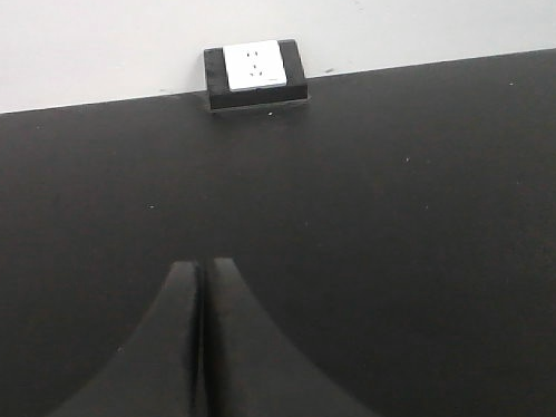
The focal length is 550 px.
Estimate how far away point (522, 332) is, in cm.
38.5
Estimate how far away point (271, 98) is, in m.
0.808
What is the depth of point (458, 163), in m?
0.603
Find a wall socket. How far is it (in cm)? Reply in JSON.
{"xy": [254, 64], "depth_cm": 82.4}
